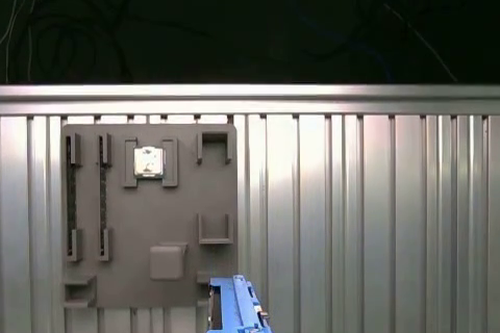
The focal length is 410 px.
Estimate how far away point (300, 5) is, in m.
1.319
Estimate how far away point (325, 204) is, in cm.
50.6
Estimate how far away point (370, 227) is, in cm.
50.7
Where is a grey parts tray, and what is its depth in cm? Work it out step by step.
Location: (150, 188)
Edges: (149, 125), (151, 306)
Size in pixels = √((151 - 149)² + (306 - 125)²) = 181 px
Real size ≈ 21.4 cm
Distance from the camera = focal length · real size / size in pixels = 410 · 21.4 / 181 = 48.5 cm
